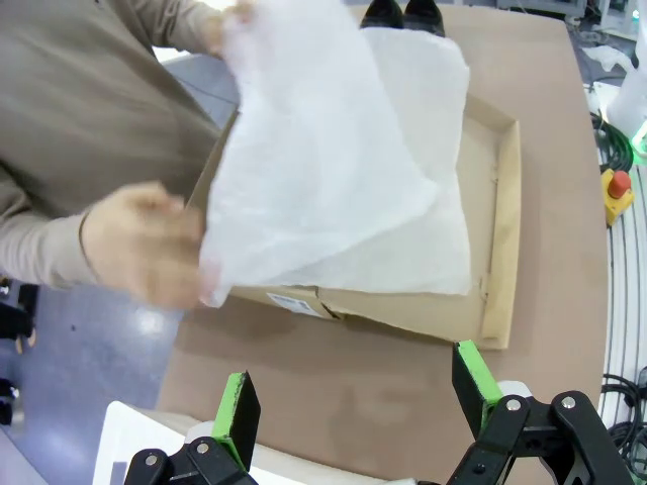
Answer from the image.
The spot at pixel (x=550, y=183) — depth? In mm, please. 467 millimeters
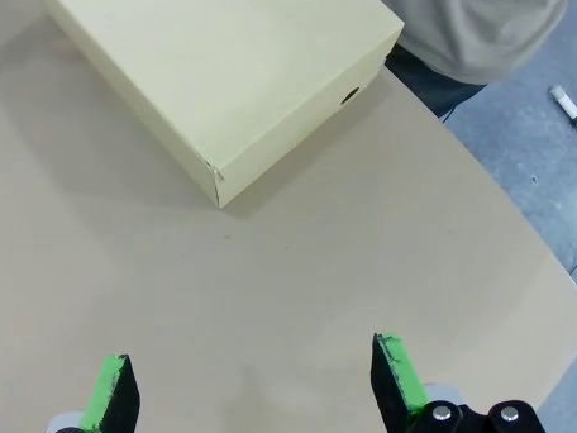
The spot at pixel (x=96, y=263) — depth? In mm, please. 419 millimeters
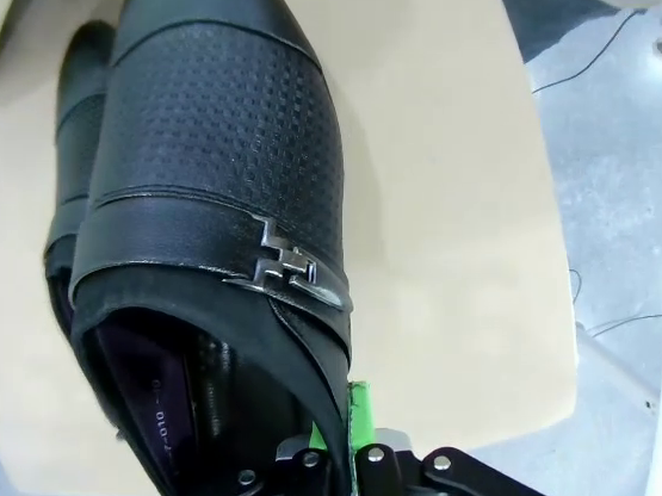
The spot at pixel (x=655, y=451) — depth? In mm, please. 306 millimeters
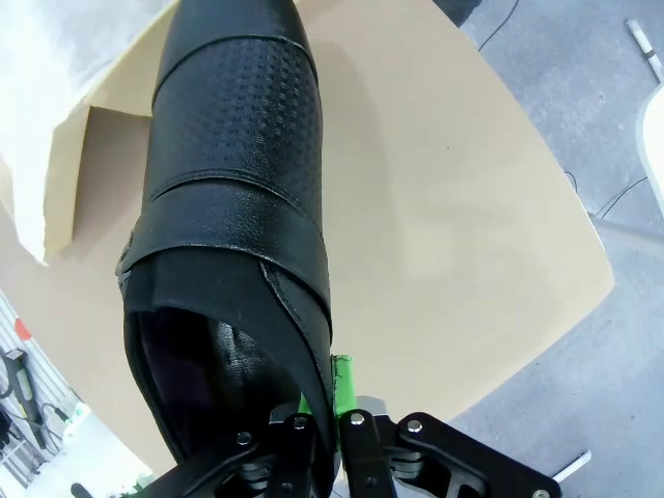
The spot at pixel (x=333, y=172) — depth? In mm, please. 308 millimeters
